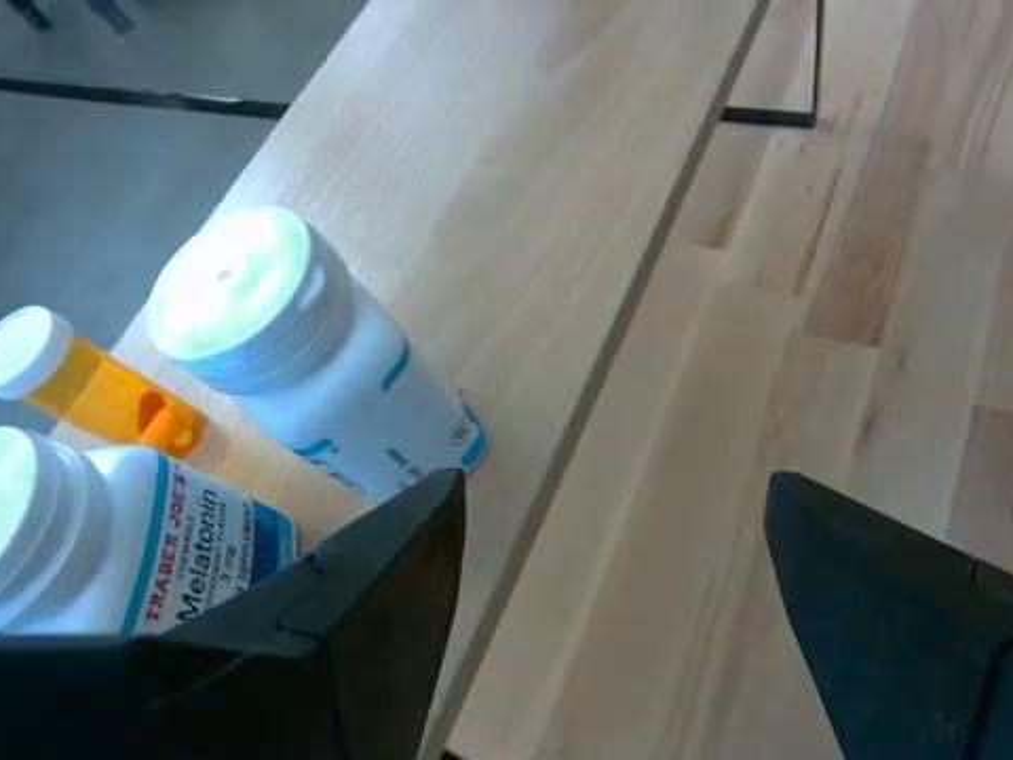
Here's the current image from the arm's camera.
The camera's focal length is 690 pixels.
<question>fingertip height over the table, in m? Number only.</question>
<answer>0.212</answer>
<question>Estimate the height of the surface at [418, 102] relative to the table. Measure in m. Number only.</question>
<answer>0.149</answer>
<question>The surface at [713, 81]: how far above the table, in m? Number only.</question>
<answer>0.150</answer>
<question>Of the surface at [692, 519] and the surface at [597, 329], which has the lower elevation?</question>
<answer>surface at [692, 519]</answer>
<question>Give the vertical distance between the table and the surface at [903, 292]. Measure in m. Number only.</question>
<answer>0.000</answer>
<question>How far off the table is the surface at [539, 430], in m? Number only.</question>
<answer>0.147</answer>
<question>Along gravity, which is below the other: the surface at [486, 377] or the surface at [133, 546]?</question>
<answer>surface at [486, 377]</answer>
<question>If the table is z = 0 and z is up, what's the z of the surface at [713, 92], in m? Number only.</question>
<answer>0.150</answer>
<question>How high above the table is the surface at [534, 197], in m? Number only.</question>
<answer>0.149</answer>
